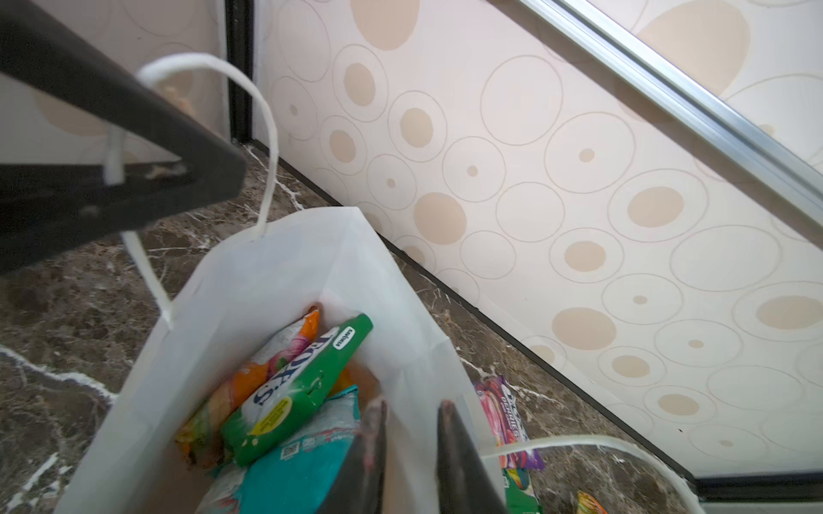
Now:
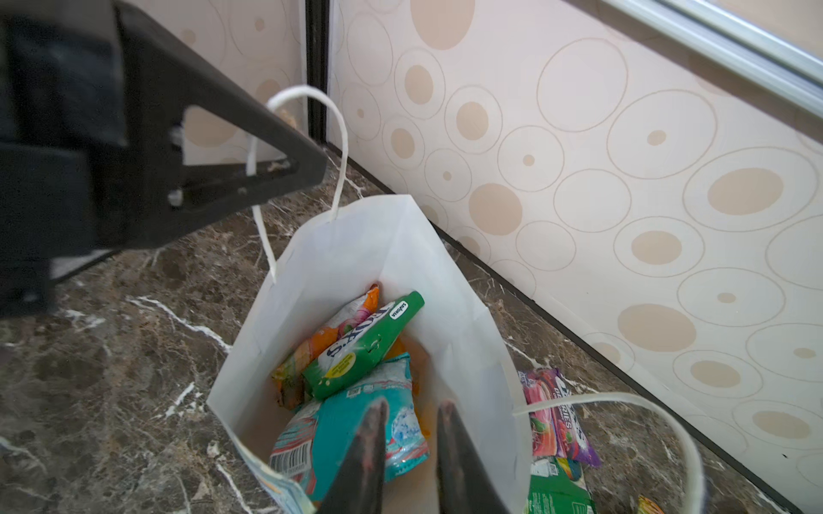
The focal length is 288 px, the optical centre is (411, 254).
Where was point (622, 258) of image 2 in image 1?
[556, 266]
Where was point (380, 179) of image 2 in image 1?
[318, 183]
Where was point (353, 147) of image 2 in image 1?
[285, 147]
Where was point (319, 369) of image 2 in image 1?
[242, 422]
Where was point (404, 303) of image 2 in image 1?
[350, 329]
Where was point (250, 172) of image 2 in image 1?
[112, 180]
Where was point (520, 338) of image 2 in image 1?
[466, 348]
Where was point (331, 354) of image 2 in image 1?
[259, 400]
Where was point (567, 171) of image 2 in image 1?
[508, 183]
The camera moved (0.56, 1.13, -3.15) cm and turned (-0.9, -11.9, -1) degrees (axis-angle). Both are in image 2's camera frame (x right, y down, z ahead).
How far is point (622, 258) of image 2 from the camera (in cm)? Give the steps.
In image 1: (556, 266)
Lens distortion: small
Corrected for the turn = (556, 266) rotated by (0.9, 11.9, 1) degrees = (641, 266)
Disparity in x = 641 - 622 = 19 px
Pixels from centre = 641 - 411 = 230 px
Depth = (focal length * move right - pixels from centre * move ahead) / disparity = (288 * 0.56 - 230 * (-3.15)) / 19 = (161.28 - (-724.5)) / 19 = 885.78 / 19 = 46.6 cm
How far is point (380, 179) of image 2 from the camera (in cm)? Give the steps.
In image 1: (318, 183)
Lens distortion: small
Corrected for the turn = (318, 183) rotated by (0.9, 11.9, 1) degrees = (382, 180)
Disparity in x = 382 - 380 = 2 px, too small to triangulate
Depth by eye: about 67.3 cm
